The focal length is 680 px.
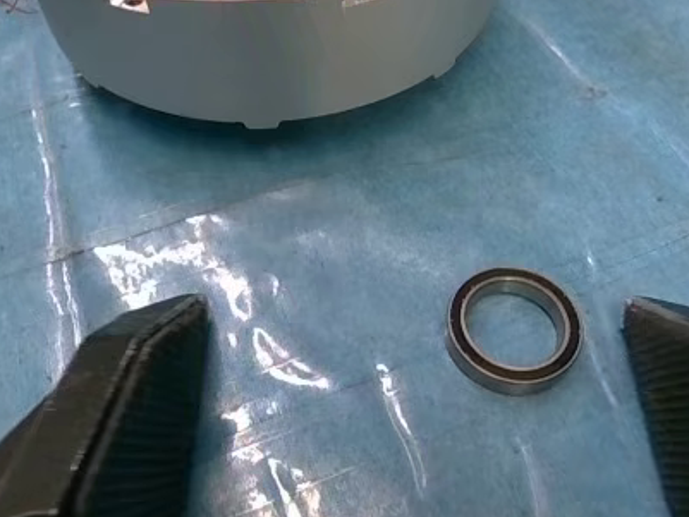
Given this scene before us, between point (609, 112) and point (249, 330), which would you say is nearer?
point (249, 330)

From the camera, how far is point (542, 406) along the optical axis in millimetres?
100

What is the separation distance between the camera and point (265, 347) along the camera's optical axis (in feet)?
0.347

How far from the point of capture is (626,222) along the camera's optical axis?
4.66 inches

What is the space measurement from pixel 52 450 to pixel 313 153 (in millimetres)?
78

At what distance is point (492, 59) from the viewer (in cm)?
14.2

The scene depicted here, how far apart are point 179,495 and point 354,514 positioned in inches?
0.93

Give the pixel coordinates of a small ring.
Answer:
(516, 328)

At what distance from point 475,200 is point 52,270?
0.074 meters

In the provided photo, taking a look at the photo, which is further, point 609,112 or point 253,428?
point 609,112

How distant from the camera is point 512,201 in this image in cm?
12.1

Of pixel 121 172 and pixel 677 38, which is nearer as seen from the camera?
pixel 121 172

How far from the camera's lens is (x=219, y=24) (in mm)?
102

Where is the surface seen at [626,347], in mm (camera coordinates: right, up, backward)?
(44, -14, -105)

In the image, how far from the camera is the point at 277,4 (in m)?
0.100

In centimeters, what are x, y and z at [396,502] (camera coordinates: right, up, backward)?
(0.7, -3.4, -9.3)

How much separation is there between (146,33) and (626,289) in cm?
8.8

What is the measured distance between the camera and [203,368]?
10.1 cm
